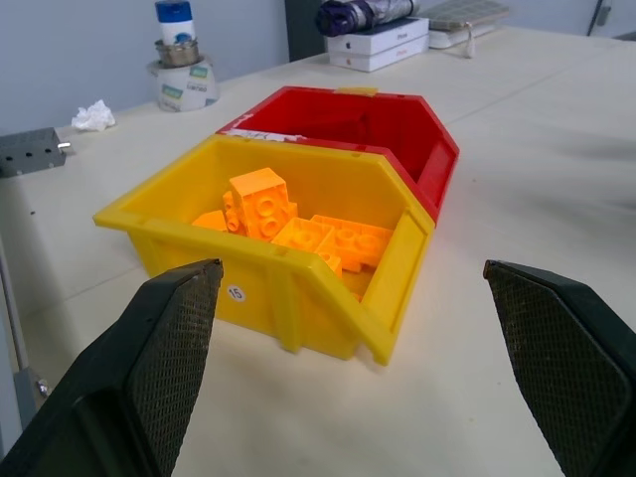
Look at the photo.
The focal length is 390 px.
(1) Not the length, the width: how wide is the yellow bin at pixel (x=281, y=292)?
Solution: 6.9 in
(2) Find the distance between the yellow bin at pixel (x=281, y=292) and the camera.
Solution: 7.5 in
